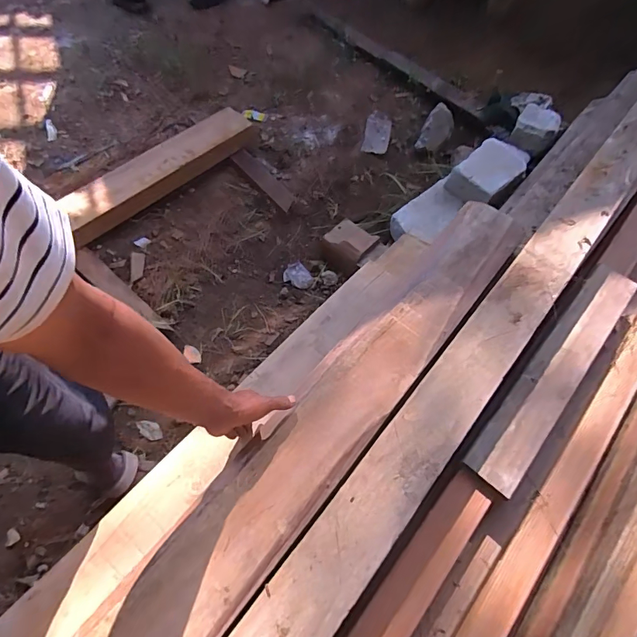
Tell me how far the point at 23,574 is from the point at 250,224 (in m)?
1.08

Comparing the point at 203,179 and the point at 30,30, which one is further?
the point at 30,30

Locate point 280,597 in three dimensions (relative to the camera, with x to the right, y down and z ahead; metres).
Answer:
(-0.048, 0.353, 0.536)

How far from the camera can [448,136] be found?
1.57 metres

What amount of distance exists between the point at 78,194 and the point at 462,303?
1164 mm

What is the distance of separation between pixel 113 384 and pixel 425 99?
1.66 m

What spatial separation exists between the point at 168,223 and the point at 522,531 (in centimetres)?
126.6

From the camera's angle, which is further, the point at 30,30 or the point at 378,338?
the point at 30,30

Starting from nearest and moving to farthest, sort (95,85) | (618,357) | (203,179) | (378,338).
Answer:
(378,338), (618,357), (203,179), (95,85)

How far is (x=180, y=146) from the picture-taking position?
1.41 meters

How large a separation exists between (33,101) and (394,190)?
1.42 m

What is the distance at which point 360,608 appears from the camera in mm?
618

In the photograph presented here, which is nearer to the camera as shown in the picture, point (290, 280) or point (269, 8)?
point (290, 280)

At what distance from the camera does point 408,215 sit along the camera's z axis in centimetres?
132.3

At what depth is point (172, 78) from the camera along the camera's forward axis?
5.675ft

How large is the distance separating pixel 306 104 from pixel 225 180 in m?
0.50

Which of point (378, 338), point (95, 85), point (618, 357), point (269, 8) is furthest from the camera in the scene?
point (269, 8)

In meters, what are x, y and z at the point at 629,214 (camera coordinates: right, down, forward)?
(0.732, -0.245, 0.997)

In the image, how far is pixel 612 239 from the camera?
932 millimetres

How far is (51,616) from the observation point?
60.6cm

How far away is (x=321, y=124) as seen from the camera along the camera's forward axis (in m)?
1.61

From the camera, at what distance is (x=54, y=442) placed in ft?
2.03

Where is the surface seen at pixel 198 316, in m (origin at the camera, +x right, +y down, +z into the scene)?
(-0.354, -0.006, 1.248)
